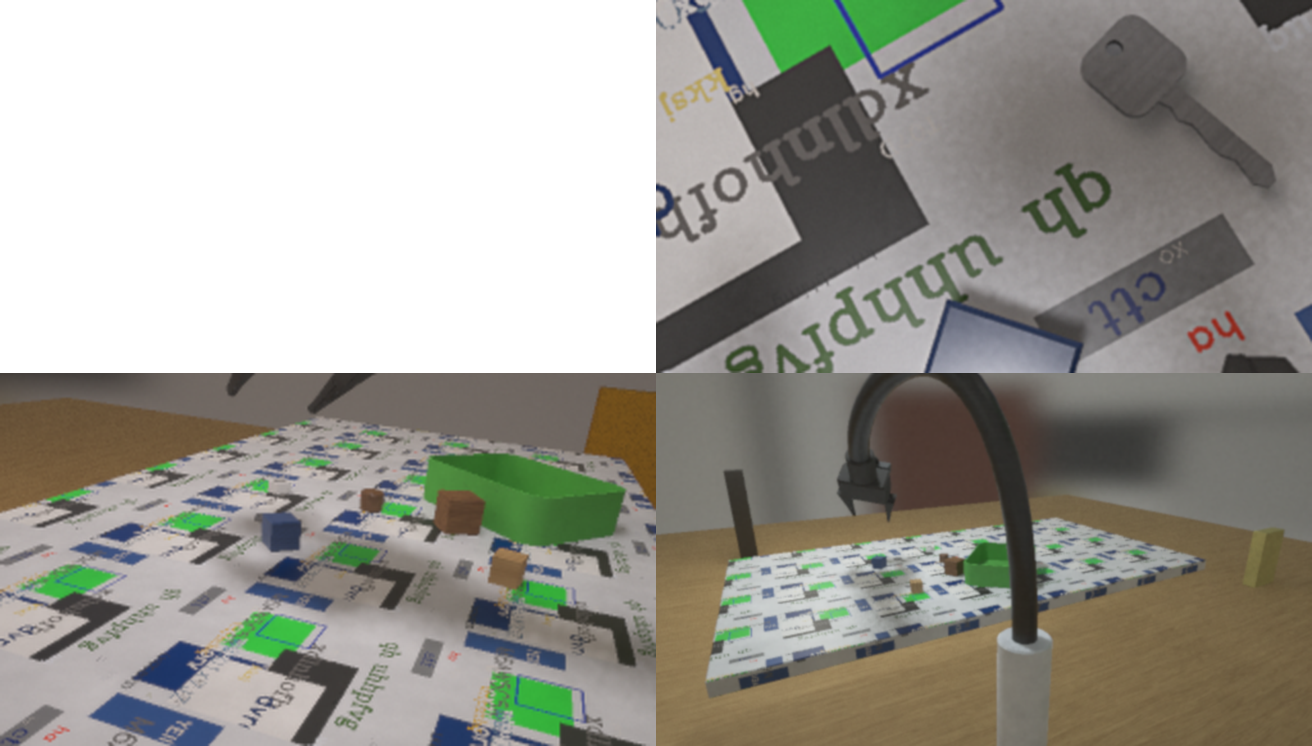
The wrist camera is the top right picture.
So how far away from us is the surface at <935, 174> in this picture, in centimetres?

24.8 cm

Tell me how far into the scene the key near <1156, 84> sits, measured from the camera. Measure in centimetres.

24.5 cm

Is distance camera to the surface at <748, 195> smaller than 10 cm?

nope

how far is it the surface at <730, 141> to the surface at <1068, 302>
Measure in centimetres.

9.0 cm

I'd like the distance from the camera to the surface at <1068, 302>. Measure in centimetres.

24.2 cm

What distance is the surface at <893, 161> from the camera at, in centimetres?

24.9 cm

